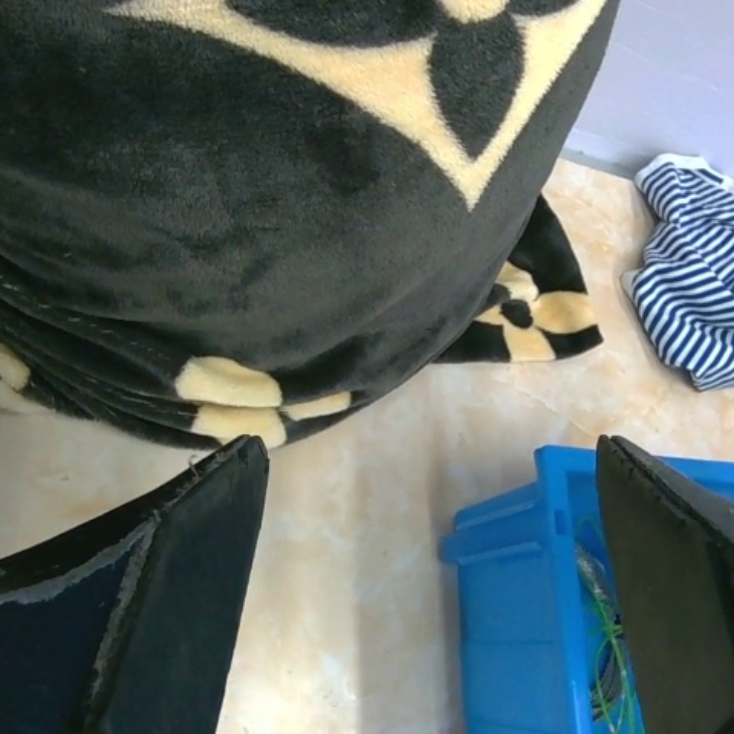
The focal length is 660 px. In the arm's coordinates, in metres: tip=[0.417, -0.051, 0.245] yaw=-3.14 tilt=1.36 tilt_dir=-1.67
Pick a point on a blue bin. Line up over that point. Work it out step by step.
Blue bin: at (529, 626)
Spot straight below the gripper: (238, 589)
Error right in the picture ≈ 0.125 m
Error up in the picture ≈ -0.018 m
Picture right, in the arm's axes = (cos(yaw), sin(yaw)) = (cos(-3.14), sin(-3.14)) = (-1.000, -0.002)
Picture up, in the arm's axes = (-sin(yaw), cos(yaw)) = (0.002, -1.000)
Move = error right · picture right + error up · picture up = 0.125 · (-1.000, -0.002) + (-0.018) · (0.002, -1.000) = (-0.125, 0.018) m
New position = tip + move = (0.417, -0.051) + (-0.125, 0.018) = (0.292, -0.033) m
Distance to move = √((-0.125)² + 0.018²) = 0.126 m
Lined up to begin with (within 0.02 m)? 0.126 ≥ 0.02, so no
